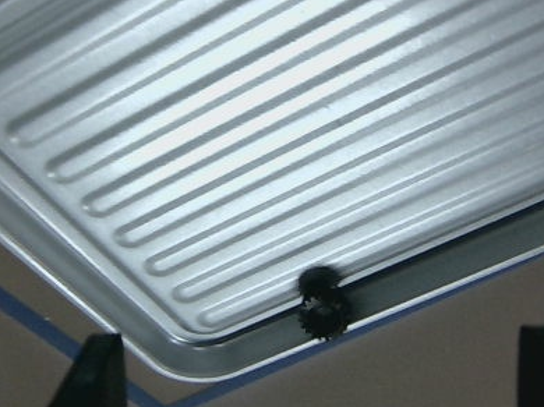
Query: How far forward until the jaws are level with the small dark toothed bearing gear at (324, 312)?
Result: Approximately 10.3cm.
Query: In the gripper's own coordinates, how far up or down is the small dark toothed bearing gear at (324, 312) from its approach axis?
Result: Move 3.7cm down.
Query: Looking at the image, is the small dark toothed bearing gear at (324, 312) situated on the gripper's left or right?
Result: Hmm, right.
